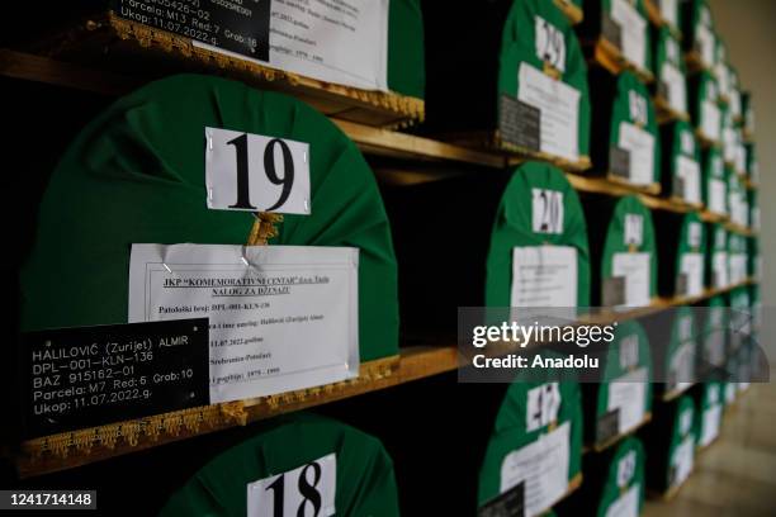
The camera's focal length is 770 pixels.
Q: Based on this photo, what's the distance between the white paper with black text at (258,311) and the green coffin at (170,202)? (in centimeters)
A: 18.5 cm
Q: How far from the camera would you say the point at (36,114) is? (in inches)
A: 42.7 in
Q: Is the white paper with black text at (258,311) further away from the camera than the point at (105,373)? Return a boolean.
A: true
